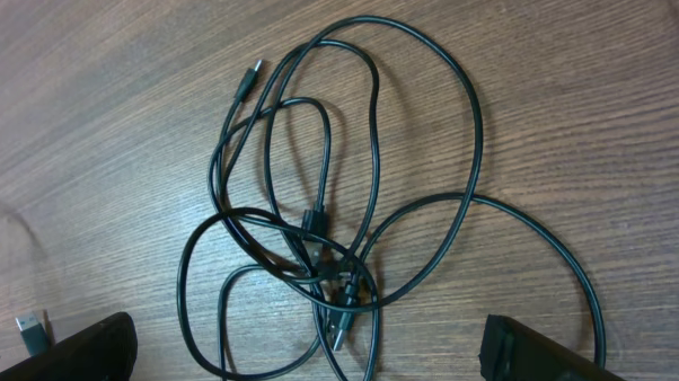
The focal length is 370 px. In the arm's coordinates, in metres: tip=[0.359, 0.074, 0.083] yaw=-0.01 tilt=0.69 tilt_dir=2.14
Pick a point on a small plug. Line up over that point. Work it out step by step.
Small plug: pixel (248, 80)
Where the gripper would land: (390, 296)
Offset right in the picture ≈ -0.086 m
Offset up in the picture ≈ 0.125 m
Picture right, in the arm's axes = (cos(yaw), sin(yaw)) = (cos(-0.01), sin(-0.01)) = (1.000, -0.010)
Picture up, in the arm's axes = (-sin(yaw), cos(yaw)) = (0.010, 1.000)
Move = offset right * picture right + offset up * picture up = -0.086 * (1.000, -0.010) + 0.125 * (0.010, 1.000) = (-0.085, 0.126) m
Goal = tip + move = (0.359, 0.074) + (-0.085, 0.126) = (0.274, 0.200) m
Distance to move = sqrt((-0.085)^2 + 0.126^2) = 0.152 m
Lined up to begin with (within 0.02 m)? 0.152 >= 0.02, so no
